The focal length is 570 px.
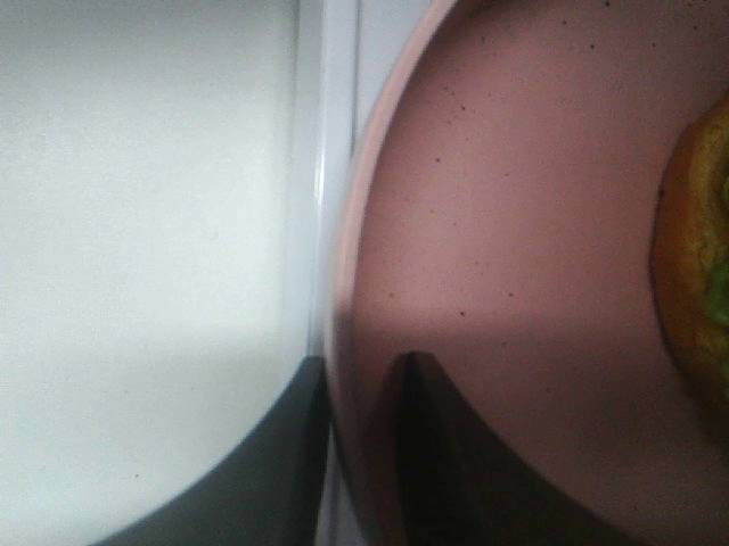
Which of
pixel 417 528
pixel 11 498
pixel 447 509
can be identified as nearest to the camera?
pixel 447 509

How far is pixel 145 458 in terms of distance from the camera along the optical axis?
15.6 cm

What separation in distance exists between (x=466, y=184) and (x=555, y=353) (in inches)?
1.74

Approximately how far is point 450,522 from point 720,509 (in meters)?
0.107

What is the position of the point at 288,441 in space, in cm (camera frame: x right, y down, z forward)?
(-1.1, 2.8, 8.5)

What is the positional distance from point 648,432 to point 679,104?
0.082 metres

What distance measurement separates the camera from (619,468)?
135 millimetres

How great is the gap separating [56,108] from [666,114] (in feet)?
0.525

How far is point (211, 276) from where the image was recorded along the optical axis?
16.4 centimetres

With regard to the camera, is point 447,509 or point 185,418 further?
point 185,418

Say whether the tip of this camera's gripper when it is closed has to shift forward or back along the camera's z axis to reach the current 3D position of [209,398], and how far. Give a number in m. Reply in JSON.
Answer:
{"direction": "forward", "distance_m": 0.041}

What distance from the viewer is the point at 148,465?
15.6cm

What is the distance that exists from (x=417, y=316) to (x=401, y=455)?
28mm

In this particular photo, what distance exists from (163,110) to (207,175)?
0.022m

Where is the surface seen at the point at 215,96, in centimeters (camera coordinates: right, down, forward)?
(-4.4, -4.6, 16.8)

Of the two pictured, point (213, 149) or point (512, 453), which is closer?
point (512, 453)

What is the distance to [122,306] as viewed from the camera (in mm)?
157

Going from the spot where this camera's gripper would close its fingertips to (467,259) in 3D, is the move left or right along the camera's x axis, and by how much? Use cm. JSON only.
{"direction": "right", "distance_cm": 2.2}

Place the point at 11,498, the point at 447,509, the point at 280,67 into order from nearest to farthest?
the point at 447,509 → the point at 11,498 → the point at 280,67

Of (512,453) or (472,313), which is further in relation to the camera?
(472,313)

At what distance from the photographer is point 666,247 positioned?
13.9 centimetres

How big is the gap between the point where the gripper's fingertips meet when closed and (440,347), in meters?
0.019

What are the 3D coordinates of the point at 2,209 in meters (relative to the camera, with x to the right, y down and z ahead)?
(-0.095, -0.011, 0.151)

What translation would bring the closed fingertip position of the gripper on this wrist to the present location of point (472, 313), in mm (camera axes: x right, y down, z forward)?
(23, -18, 5)

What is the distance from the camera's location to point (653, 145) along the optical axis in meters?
0.144

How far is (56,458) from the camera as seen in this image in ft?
0.494

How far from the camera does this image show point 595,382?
13.5cm
